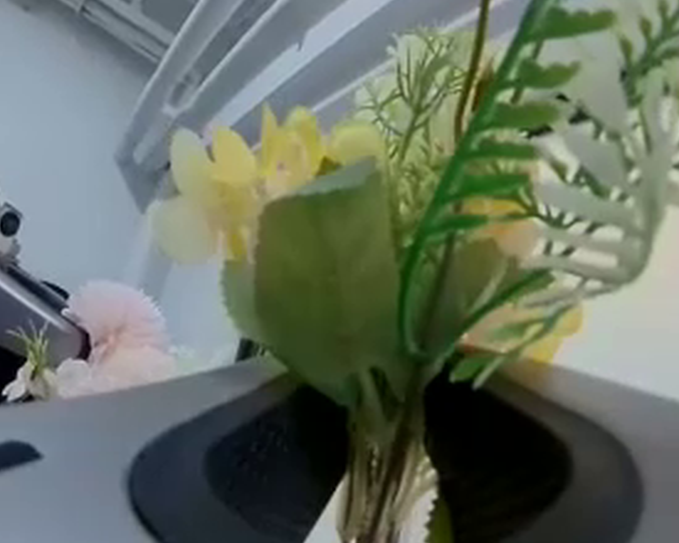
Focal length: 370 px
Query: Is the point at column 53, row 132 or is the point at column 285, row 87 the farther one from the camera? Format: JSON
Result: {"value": "point at column 53, row 132"}
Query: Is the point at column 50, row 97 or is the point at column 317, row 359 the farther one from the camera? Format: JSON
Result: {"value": "point at column 50, row 97"}
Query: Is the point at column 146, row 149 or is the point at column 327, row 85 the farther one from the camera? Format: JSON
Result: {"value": "point at column 146, row 149"}
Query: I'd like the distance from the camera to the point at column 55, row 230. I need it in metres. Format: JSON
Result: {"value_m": 2.06}
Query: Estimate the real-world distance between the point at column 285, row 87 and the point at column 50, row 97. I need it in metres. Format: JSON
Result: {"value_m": 1.84}
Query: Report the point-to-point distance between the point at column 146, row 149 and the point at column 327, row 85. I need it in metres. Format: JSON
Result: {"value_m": 1.45}
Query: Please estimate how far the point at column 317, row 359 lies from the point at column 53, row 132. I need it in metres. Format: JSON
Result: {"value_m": 2.77}
